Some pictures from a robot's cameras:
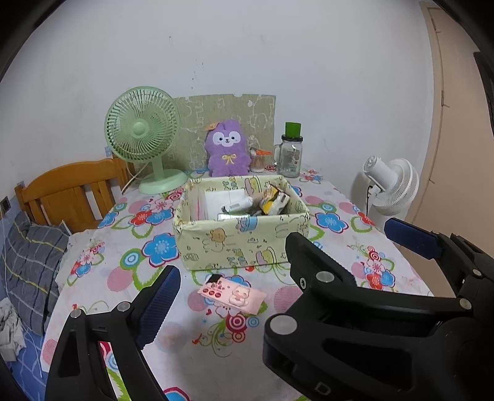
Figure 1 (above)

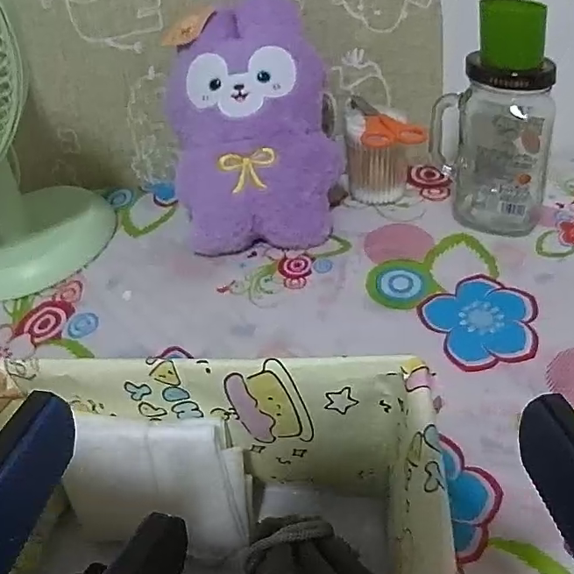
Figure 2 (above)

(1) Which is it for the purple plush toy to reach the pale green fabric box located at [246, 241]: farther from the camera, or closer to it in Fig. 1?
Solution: Closer.
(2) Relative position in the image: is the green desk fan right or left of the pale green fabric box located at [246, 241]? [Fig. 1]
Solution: Left.
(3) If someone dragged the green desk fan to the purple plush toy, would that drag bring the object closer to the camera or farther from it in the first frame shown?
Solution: Farther.
